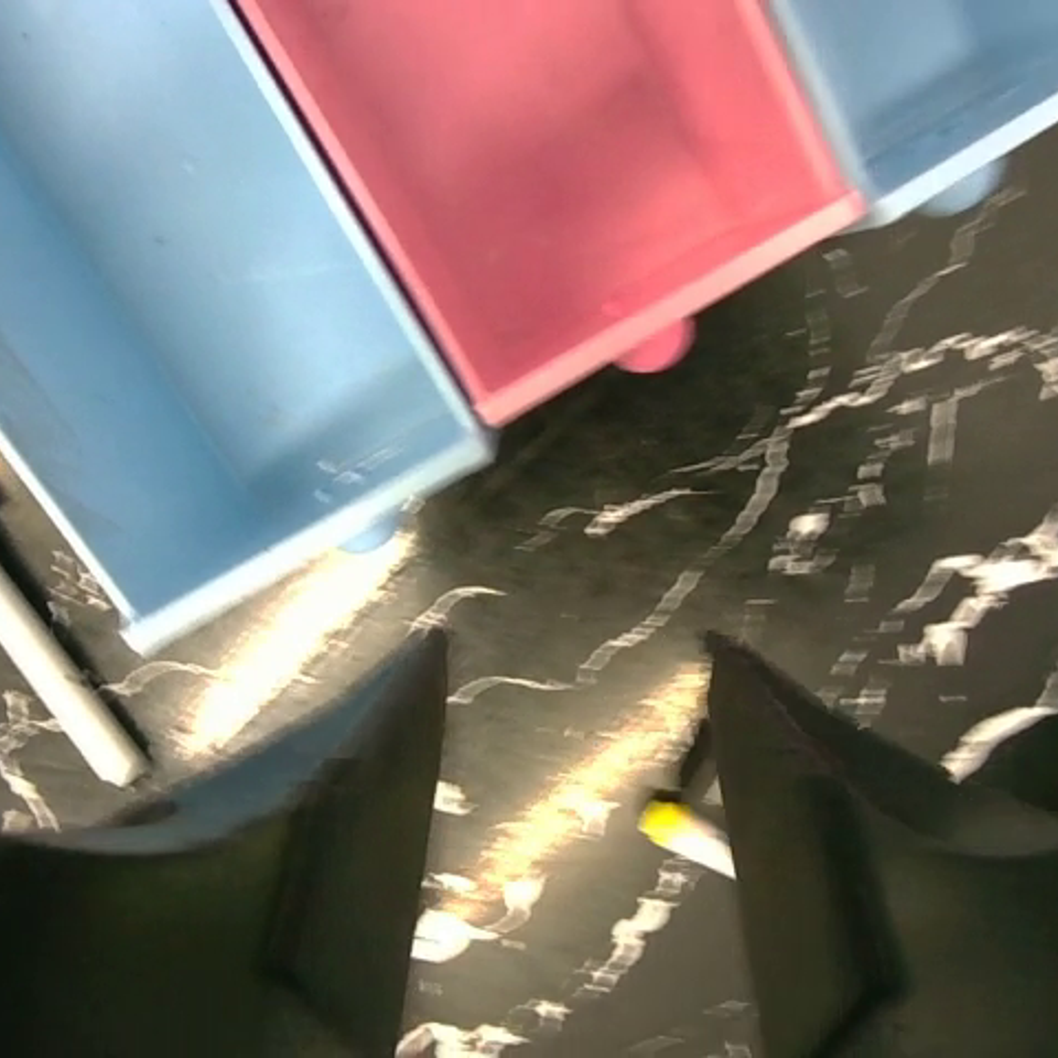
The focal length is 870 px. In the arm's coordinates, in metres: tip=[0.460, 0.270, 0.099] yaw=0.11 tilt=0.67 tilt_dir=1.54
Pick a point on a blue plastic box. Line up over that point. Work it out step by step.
Blue plastic box: pixel (135, 331)
Spot straight below the gripper: (542, 542)
Error right in the image: about -0.098 m
Error up in the image: about 0.056 m
Image right, in the arm's axes = (cos(yaw), sin(yaw)) = (cos(0.11), sin(0.11)) = (0.994, 0.110)
Image up, in the arm's axes = (-sin(yaw), cos(yaw)) = (-0.110, 0.994)
Move = error right * image right + error up * image up = -0.098 * (0.994, 0.110) + 0.056 * (-0.110, 0.994) = (-0.104, 0.045) m
Target = tip + move = (0.460, 0.270) + (-0.104, 0.045) = (0.356, 0.315) m
Length of the move = sqrt((-0.104)^2 + 0.045^2) = 0.113 m
Lined up before the move (within 0.02 m)? 0.113 >= 0.02, so no
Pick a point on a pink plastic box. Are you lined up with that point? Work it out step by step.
Pink plastic box: pixel (552, 175)
Spot straight below the gripper: (542, 542)
Error right in the image: about 0.003 m
Error up in the image: about 0.093 m
Image right, in the arm's axes = (cos(yaw), sin(yaw)) = (cos(0.11), sin(0.11)) = (0.994, 0.110)
Image up, in the arm's axes = (-sin(yaw), cos(yaw)) = (-0.110, 0.994)
Move = error right * image right + error up * image up = 0.003 * (0.994, 0.110) + 0.093 * (-0.110, 0.994) = (-0.007, 0.093) m
Target = tip + move = (0.460, 0.270) + (-0.007, 0.093) = (0.453, 0.363) m
Length of the move = sqrt((-0.007)^2 + 0.093^2) = 0.093 m
Lined up (within 0.02 m)? 0.093 >= 0.02, so no
